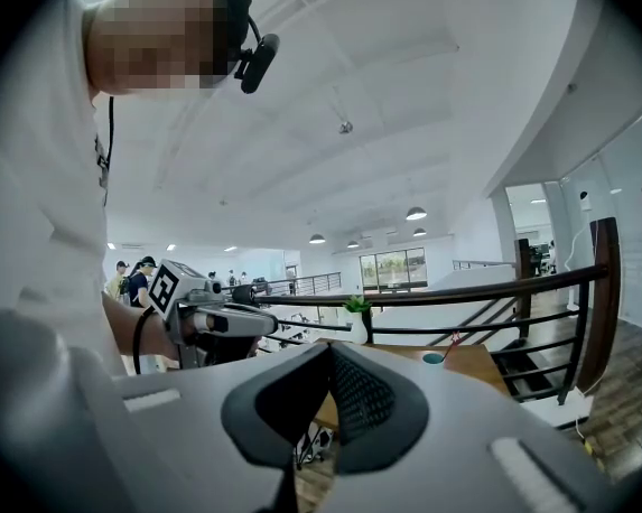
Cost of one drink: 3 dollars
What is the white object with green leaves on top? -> A vase with a plant
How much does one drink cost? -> 3 dollars
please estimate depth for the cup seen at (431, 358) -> Approx. 0.55 m.
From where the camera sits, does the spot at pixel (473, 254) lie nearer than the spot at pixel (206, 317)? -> Nope.
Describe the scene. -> A gripper's dark jaws are in the foreground of a bright indoor space with white walls and ceiling. A person in a white top stands at the left, near another gripper device. Beyond the jaws are a wooden table, a railing and hanging lamps, with more people in the background.
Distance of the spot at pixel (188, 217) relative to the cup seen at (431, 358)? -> Approx. 4.98 m.
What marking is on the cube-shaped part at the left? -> It has a black and white square marker pattern.
